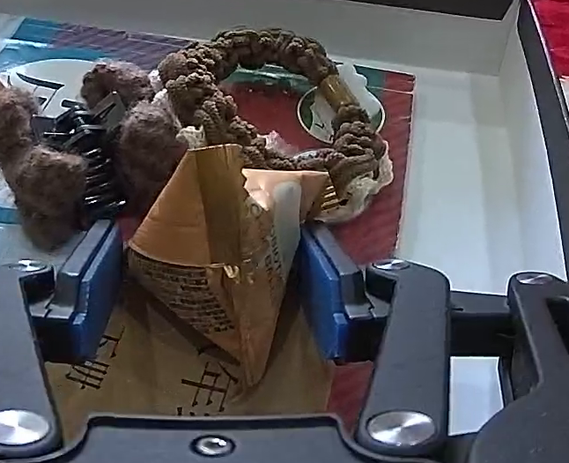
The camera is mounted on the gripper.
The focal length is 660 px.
Between the box at pixel column 543, row 87 and the brown paper packet at pixel column 217, row 255, the greater distance from the camera belongs to the box.
The camera depth at the point at column 200, row 225 is 0.13 meters.
Comparing the point at column 11, row 345 and the point at column 524, row 18, the smaller distance from the camera belongs to the point at column 11, row 345.
Relative to the camera, the point at column 431, row 182 sits at a depth of 0.20 meters.
